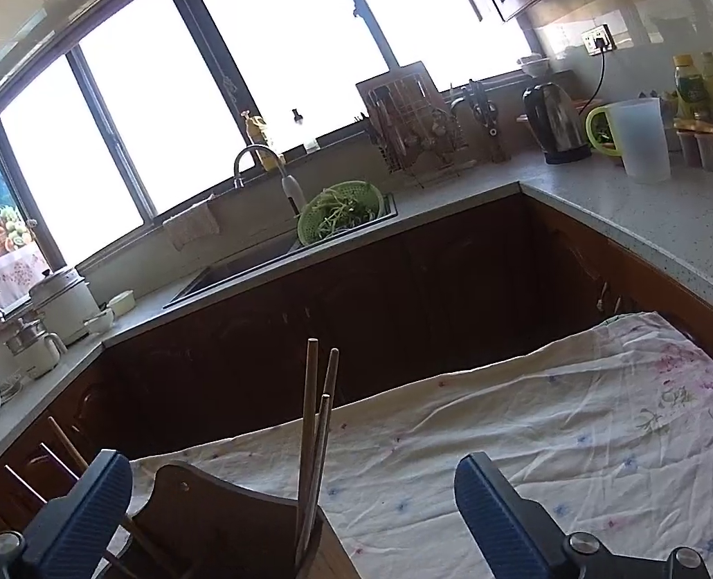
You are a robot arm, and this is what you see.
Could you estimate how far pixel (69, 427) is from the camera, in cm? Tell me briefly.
The camera sees pixel (69, 427) at a depth of 102.7 cm.
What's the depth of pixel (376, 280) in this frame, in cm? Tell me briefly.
The camera is separated from pixel (376, 280) by 118.3 cm.
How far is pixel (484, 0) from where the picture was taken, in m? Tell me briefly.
From the lens, pixel (484, 0) is about 1.225 m away.
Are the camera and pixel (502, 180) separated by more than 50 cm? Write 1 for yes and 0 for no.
1
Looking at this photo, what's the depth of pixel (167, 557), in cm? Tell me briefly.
The z-distance from the camera to pixel (167, 557) is 22.0 cm.
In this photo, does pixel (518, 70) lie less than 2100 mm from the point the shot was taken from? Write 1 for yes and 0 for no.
1
